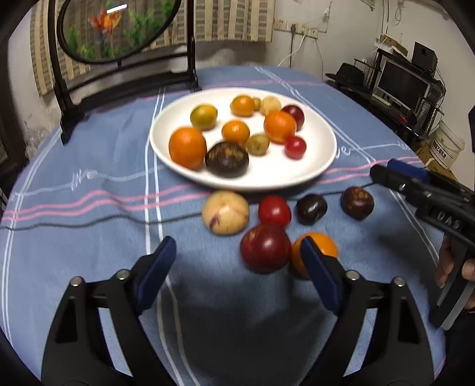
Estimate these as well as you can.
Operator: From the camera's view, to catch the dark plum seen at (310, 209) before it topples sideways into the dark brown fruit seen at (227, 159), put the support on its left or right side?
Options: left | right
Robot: left
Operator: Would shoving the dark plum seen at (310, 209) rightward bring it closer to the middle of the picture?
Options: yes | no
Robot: no
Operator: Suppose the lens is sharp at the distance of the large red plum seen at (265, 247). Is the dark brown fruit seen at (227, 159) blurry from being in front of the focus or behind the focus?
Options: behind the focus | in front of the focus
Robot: behind the focus
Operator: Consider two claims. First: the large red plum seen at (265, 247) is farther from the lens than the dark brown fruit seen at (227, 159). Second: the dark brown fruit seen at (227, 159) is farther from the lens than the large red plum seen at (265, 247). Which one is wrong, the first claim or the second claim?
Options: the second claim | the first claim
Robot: the first claim
